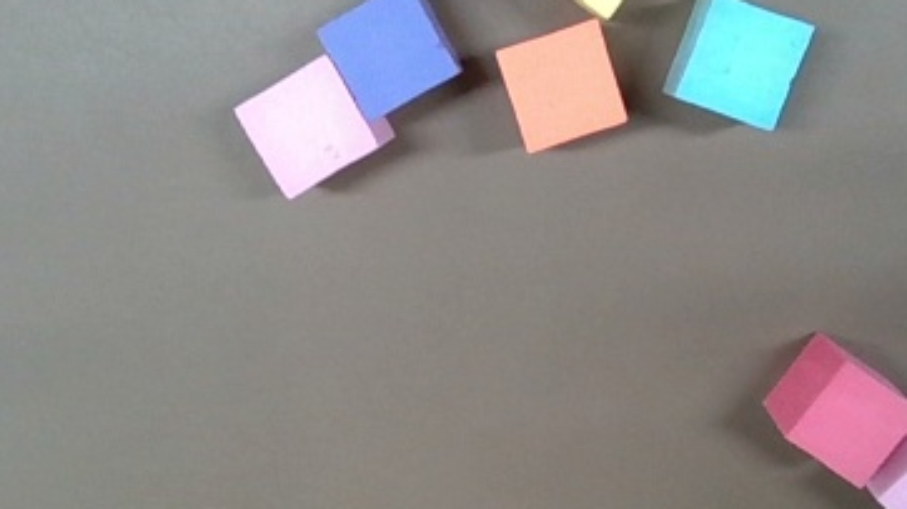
<question>From the camera's view, which way should the pale pink block @ (309, 129) not be slid if it is meant to get closer to the orange block @ (559, 73) sideways: right or left?</question>
<answer>Left</answer>
<question>Which side of the orange block @ (559, 73), right or left in the camera view, faces away from the pale pink block @ (309, 129)?</question>
<answer>Right</answer>
